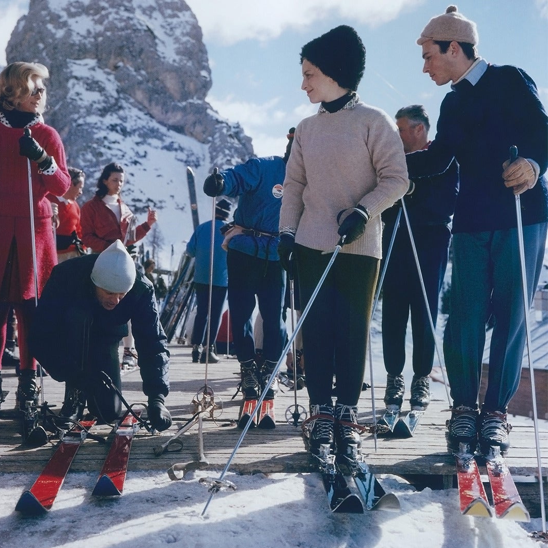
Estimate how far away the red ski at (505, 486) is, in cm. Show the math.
Endpoints: (488, 460), (516, 521)
Real size ≈ 25.5 cm
Size in the image = √((516 − 488)² + (521 − 460)²) = 67 px
Focal length ≈ 570 px
Depth = focal length × real size ÷ size in the image = 570 × 25.5 ÷ 67 = 216.9 cm
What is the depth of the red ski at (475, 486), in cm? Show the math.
Endpoints: (470, 455), (476, 516)
Real size ≈ 23.9 cm
Size in the image = √((476 − 470)² + (516 − 455)²) = 61 px
Depth = focal length × real size ÷ size in the image = 570 × 23.9 ÷ 61 = 223.3 cm
